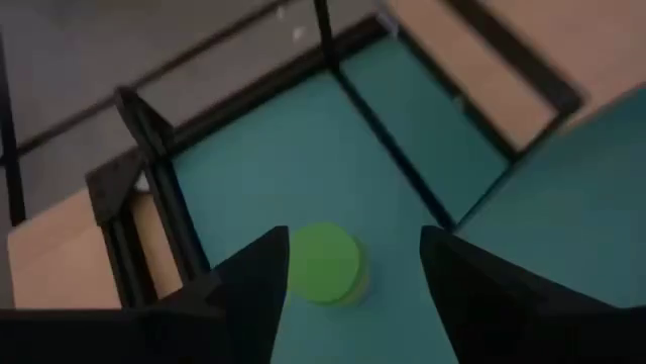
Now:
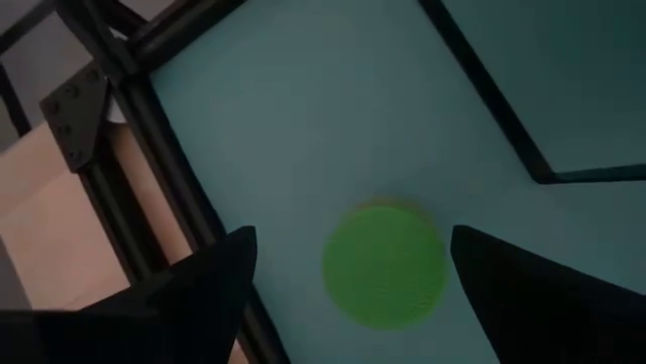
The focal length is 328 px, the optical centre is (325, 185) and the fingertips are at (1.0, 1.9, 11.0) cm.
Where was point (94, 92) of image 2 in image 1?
[129, 167]
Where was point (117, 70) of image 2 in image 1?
[151, 152]
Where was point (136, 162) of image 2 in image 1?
[149, 221]
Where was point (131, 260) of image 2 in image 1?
[132, 300]
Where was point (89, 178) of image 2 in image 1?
[110, 231]
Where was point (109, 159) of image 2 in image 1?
[129, 218]
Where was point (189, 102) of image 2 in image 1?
[198, 178]
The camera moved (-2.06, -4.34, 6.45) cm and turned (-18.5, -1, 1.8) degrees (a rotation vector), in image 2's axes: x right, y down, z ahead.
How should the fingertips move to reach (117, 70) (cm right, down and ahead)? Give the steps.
Match in image 1: (151, 152)
Lens distortion: small, but the point shifts too little to triangulate reliably
Estimated depth ≈ 22.0 cm
Right of the camera ≈ -14.2 cm
Down from the camera ≈ -7.8 cm
Offset = (right, down, depth) - fingertips = (-14.2, -7.8, 22.0) - (1.0, 1.9, 11.0) = (-15.2, -9.7, 11.0) cm
If I closed now, would that point be between the fingertips? no
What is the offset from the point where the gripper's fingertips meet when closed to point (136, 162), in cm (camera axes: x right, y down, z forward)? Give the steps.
Match in image 1: (149, 221)
Lens distortion: small
Without the rotation = (149, 221) rotated by (18.5, 1, -1.8) degrees = (153, 120)
Disparity in y = 120 - 162 = -42 px
Pixels from centre = 120 - 185 = -65 px
Depth = (focal length * move down - pixels from centre * move ahead) / disparity = (328 * (-4.34) - (-65) * 6.45) / (-42) = (-1423.52 - (-419.25)) / (-42) = -1004.27 / (-42) = 23.9 cm
Right of the camera ≈ -14.0 cm
Down from the camera ≈ -1.7 cm
Offset = (right, down, depth) - fingertips = (-14.0, -1.7, 23.9) - (1.0, 1.9, 11.0) = (-15.0, -3.6, 12.9) cm
If I closed now, would that point be between the fingertips? no
